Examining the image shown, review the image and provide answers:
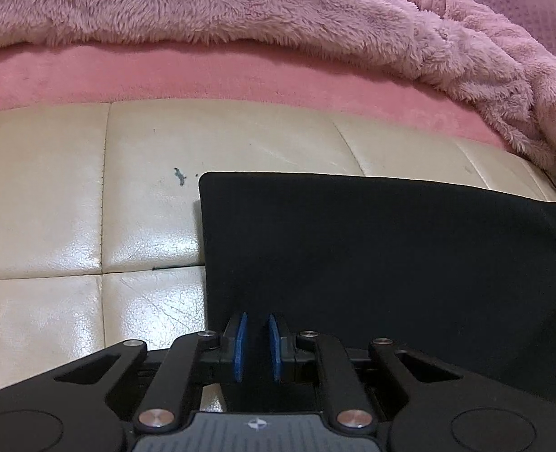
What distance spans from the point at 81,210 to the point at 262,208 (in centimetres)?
11.4

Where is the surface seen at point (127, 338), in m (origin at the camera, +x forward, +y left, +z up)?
(0.152, 0.076, -0.057)

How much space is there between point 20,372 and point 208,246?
0.412 feet

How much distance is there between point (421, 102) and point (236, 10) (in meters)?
0.28

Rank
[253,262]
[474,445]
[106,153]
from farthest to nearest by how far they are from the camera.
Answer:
1. [106,153]
2. [253,262]
3. [474,445]

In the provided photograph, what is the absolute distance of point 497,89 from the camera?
44.6 centimetres

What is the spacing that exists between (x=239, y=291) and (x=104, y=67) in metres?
0.24

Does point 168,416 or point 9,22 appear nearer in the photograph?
point 168,416

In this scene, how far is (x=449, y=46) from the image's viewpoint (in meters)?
0.39

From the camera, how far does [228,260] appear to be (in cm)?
18.0

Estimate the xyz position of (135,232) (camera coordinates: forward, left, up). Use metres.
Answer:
(0.187, 0.084, -0.003)

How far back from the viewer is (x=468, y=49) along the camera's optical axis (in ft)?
1.33

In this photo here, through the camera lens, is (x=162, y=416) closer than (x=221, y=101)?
Yes

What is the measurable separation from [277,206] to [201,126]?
0.328 feet

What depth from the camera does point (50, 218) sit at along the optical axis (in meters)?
0.17

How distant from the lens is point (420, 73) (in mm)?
416

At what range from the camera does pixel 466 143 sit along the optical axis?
404 millimetres

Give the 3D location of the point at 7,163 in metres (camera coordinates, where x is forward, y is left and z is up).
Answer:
(0.182, 0.194, 0.048)

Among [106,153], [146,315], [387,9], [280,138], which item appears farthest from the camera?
[387,9]

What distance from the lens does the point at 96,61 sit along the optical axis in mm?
254

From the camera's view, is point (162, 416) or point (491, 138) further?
point (491, 138)

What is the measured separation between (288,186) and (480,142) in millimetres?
384

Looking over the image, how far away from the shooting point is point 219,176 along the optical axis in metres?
0.21
